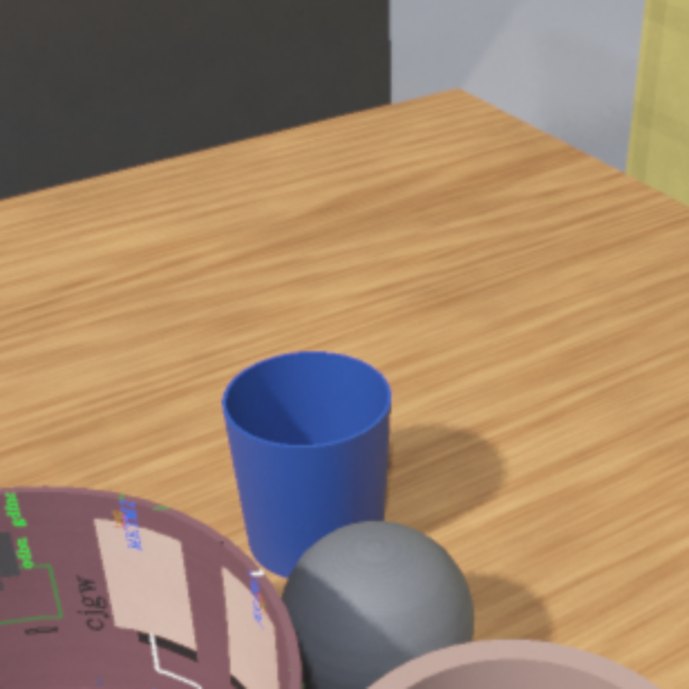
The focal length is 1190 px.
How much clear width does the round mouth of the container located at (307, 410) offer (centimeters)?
3.9 centimetres.
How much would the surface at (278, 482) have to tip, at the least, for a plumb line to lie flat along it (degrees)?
3 degrees.
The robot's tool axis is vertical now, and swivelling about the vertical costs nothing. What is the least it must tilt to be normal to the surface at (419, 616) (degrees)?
49 degrees.
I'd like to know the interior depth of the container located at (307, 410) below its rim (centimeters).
3.8 centimetres.
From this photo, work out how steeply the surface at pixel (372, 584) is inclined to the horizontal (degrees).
25 degrees.
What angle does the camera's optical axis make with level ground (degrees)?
32 degrees.
